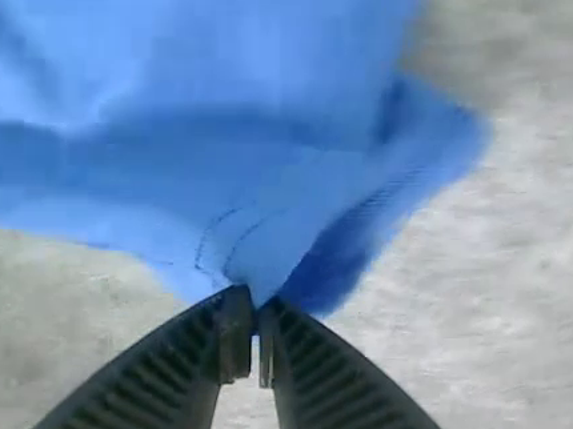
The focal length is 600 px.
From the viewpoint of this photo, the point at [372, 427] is 9.2 centimeters away.
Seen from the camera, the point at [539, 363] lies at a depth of 22.6 centimeters.
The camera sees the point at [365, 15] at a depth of 15.7 centimeters.
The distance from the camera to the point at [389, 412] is 9.5 centimeters.
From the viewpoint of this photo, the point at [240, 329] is 12.2 centimeters away.
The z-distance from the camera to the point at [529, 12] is 16.3 centimeters.
